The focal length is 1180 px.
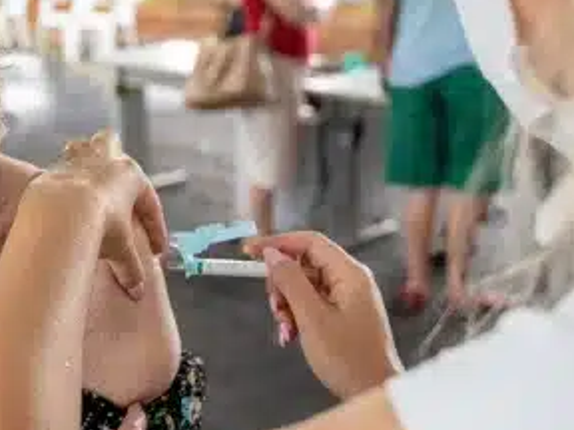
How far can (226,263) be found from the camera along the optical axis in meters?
1.30

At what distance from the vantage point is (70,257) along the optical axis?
895mm

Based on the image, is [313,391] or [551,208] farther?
[313,391]

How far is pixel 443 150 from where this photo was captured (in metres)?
5.01

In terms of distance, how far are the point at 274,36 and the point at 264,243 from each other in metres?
4.30

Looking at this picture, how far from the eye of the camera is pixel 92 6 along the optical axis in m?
10.7

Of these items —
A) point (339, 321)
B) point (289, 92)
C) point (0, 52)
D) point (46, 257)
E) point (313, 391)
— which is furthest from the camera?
point (289, 92)

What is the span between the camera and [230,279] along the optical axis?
211 inches

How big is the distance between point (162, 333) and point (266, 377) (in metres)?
3.06

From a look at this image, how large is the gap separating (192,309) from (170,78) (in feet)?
6.25

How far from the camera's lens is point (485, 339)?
2.07 feet

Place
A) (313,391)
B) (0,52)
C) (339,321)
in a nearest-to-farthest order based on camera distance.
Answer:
(339,321) < (0,52) < (313,391)

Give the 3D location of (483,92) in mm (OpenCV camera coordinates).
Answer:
(751, -481, 4742)

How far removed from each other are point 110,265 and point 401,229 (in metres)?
5.30

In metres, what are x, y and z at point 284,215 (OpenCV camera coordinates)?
(-0.02, 0.00, 6.16)

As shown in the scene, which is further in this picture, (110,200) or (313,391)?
(313,391)

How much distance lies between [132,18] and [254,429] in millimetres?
7641

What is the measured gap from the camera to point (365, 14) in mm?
12584

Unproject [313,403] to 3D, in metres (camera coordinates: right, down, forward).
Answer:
(0.09, 0.66, 4.28)

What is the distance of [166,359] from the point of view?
1.46 m

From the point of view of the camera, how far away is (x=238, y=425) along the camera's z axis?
13.4ft

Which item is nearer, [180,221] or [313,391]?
[313,391]

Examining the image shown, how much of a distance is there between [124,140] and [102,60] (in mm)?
521
